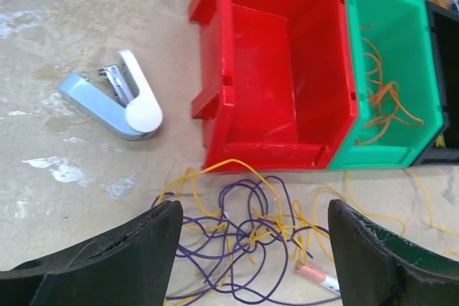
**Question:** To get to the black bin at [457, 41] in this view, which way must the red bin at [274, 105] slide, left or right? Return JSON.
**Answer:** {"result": "right"}

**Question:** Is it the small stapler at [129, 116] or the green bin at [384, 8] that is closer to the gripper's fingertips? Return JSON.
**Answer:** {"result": "small stapler"}

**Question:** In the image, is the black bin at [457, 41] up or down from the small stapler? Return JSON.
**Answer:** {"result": "up"}

